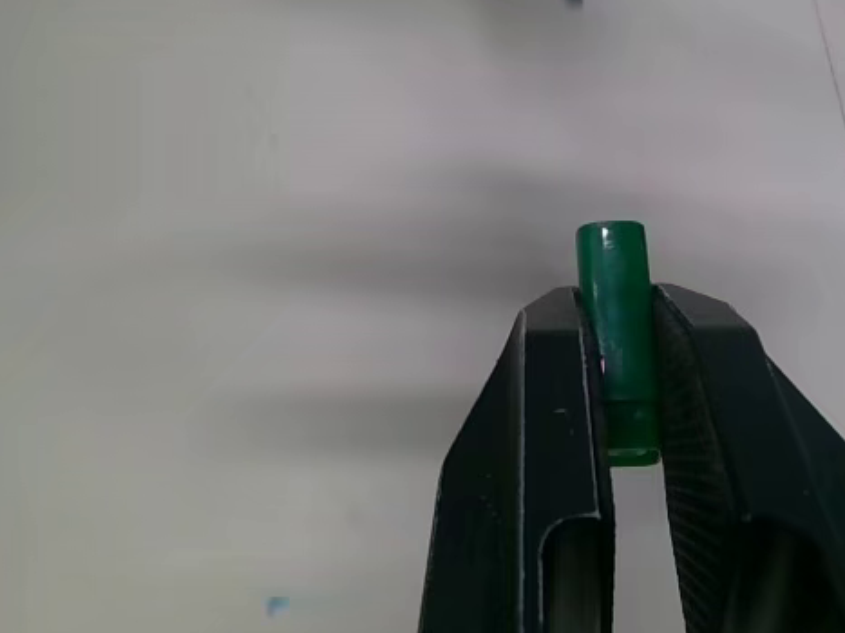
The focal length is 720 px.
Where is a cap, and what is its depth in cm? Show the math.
Position in the image: (614, 295)
Opposite edges: (611, 221), (631, 466)
Size in pixels = sqrt((631 - 611)**2 + (466 - 221)**2) = 246 px
Physical size ~ 3.4 cm
Depth = focal length * physical size / size in pixels = 720 * 3.4 / 246 = 10.0 cm
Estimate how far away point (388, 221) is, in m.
0.184
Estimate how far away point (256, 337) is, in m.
0.159
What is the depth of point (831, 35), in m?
0.307
